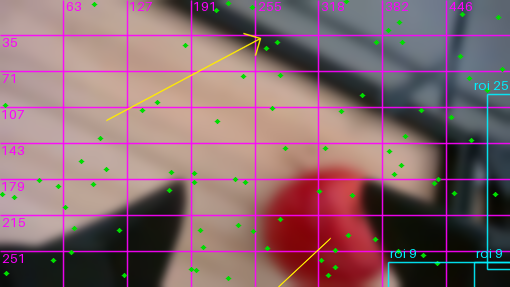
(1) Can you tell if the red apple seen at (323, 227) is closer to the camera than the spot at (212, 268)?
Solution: Yes
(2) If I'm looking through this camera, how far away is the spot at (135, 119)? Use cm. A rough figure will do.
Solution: About 20 centimetres
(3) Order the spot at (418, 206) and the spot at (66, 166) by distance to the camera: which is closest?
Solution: The spot at (418, 206)
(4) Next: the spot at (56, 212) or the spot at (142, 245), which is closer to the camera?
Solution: The spot at (142, 245)
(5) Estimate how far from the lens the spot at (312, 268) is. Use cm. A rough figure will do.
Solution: About 15 centimetres
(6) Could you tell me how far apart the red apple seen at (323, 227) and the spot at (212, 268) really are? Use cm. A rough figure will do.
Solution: About 9 centimetres
